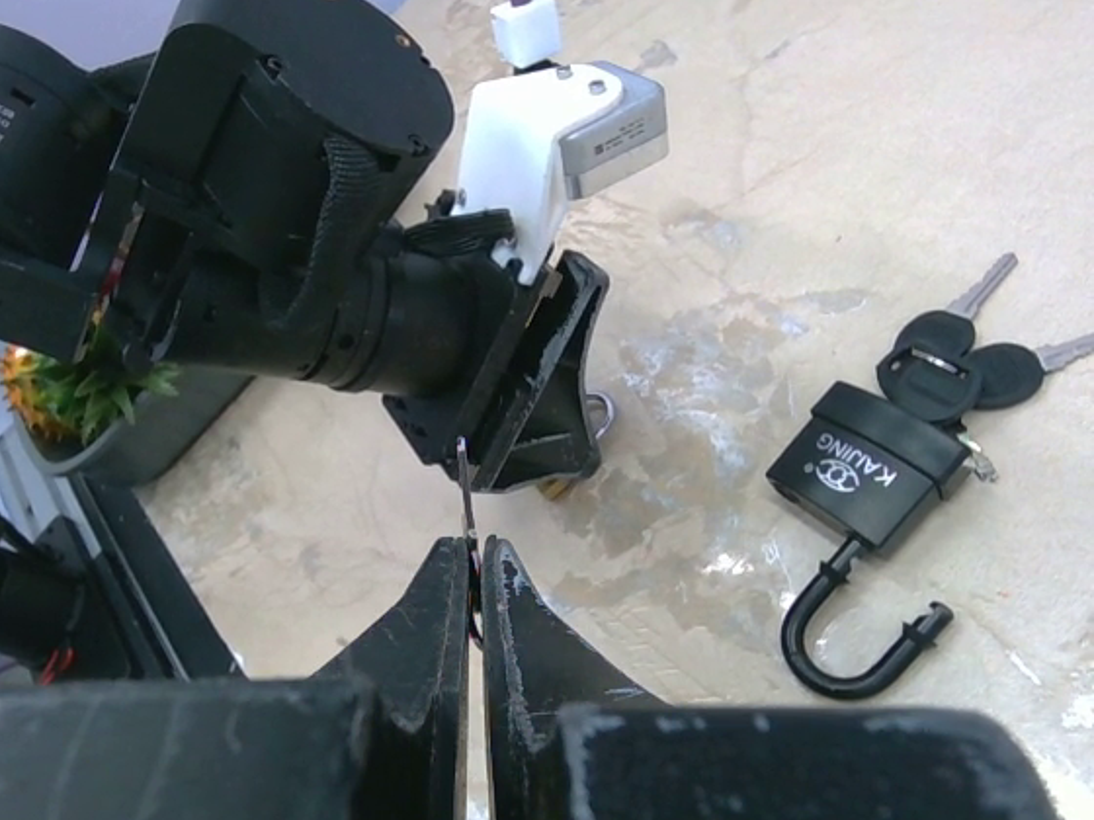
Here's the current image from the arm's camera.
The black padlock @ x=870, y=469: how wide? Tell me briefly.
Maybe 5.2 centimeters.
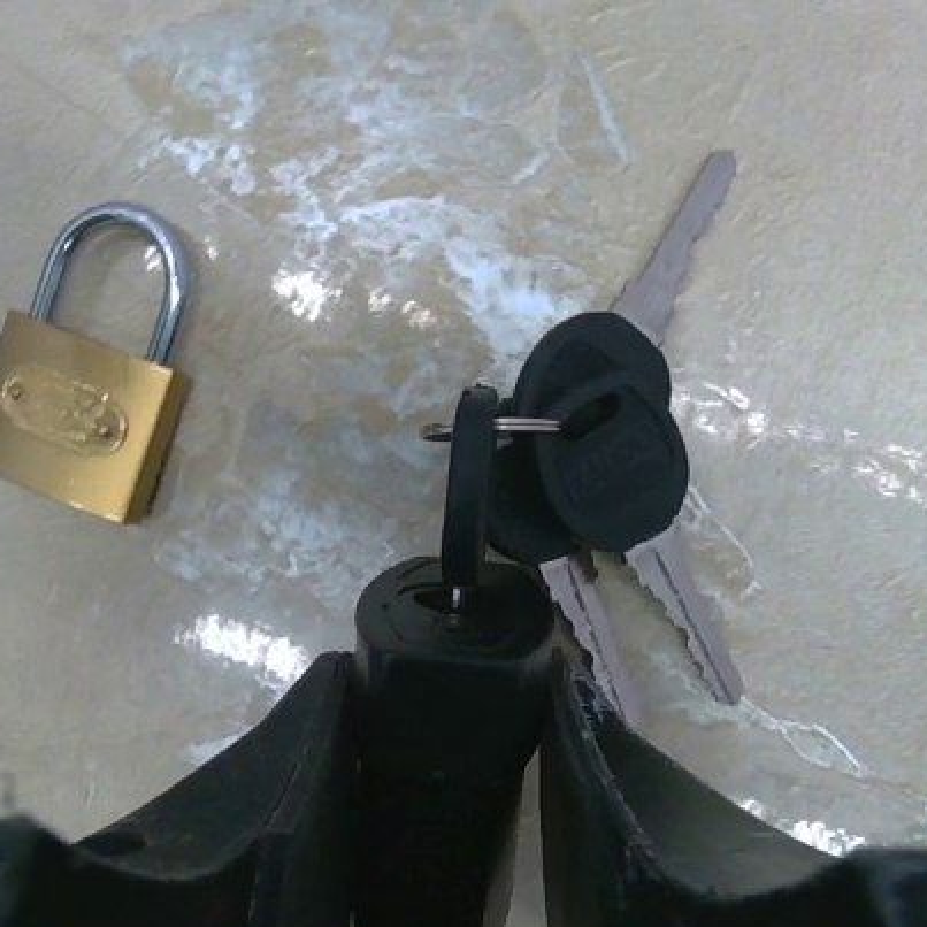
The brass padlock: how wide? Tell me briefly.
Maybe 3.7 centimeters.
